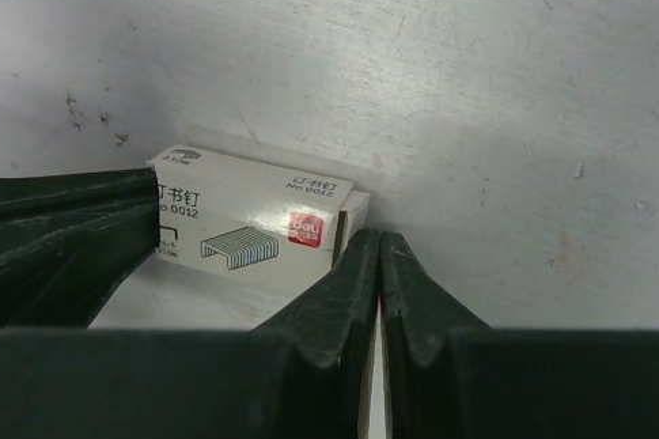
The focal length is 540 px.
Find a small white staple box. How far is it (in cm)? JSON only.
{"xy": [238, 218], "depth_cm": 13.8}
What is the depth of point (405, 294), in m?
0.096
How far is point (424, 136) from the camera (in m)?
0.136
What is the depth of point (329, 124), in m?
0.141
